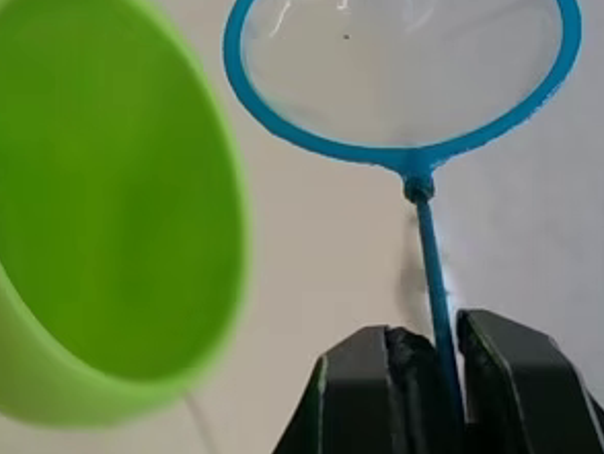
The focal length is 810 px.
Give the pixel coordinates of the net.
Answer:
(399, 31)

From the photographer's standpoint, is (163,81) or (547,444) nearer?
(547,444)

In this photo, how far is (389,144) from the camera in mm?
157

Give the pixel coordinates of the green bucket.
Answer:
(60, 218)

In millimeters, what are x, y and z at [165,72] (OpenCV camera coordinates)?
(-38, -44, 235)

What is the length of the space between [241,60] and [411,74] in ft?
0.12

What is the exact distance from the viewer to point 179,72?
23.5cm

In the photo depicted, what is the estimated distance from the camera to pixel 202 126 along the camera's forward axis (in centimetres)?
24.1

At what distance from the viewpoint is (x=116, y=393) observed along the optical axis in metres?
0.19

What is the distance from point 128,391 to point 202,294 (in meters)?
0.05

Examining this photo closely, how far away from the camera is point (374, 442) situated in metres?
0.07

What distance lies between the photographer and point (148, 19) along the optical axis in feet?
0.74

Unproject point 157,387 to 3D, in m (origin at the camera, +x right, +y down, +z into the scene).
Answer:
(-0.036, 0.041, 0.204)

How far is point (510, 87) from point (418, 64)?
0.02m

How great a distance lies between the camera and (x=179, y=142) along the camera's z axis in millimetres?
244

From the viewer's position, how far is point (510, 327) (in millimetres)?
81

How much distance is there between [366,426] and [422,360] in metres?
0.01

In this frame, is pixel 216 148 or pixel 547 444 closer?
pixel 547 444
